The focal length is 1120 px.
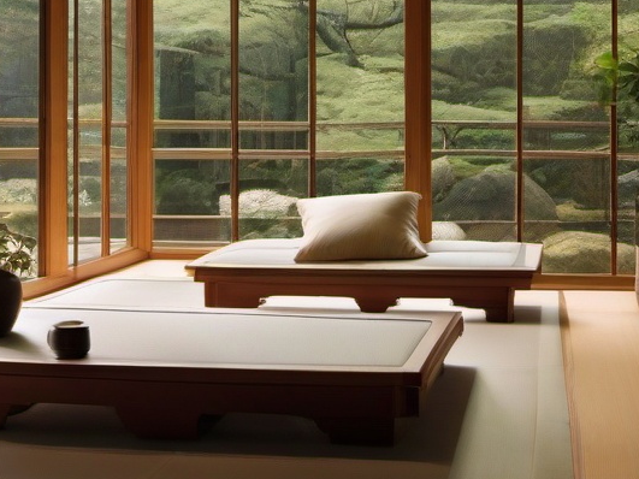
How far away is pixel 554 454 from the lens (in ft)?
10.5

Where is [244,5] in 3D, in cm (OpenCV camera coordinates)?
(-51, -159, 753)

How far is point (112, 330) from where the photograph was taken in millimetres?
3907

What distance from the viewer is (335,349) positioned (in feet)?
11.8

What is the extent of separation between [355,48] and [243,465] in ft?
15.6

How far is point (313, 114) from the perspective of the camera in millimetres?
7534

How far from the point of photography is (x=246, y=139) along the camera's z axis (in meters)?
7.65

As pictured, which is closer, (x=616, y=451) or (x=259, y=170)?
(x=616, y=451)

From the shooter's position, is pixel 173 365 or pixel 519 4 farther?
pixel 519 4

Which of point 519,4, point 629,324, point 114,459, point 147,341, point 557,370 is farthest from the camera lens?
point 519,4

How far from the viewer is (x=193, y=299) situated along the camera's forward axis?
610 cm

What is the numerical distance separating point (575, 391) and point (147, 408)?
162 cm

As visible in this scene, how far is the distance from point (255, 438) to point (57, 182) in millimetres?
3344

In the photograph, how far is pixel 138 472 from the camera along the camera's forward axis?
3019mm

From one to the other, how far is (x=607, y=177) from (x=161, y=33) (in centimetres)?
316

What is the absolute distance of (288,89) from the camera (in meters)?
7.57

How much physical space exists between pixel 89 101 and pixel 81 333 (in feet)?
11.9

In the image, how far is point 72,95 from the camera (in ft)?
21.5

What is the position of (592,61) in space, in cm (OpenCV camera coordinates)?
(174, -113, 710)

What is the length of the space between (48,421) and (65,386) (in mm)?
234

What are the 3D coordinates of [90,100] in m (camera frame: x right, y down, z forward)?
(-1.42, -0.86, 6.86)

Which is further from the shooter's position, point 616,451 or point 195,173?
point 195,173

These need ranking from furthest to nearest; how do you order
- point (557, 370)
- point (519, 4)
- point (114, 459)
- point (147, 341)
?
1. point (519, 4)
2. point (557, 370)
3. point (147, 341)
4. point (114, 459)
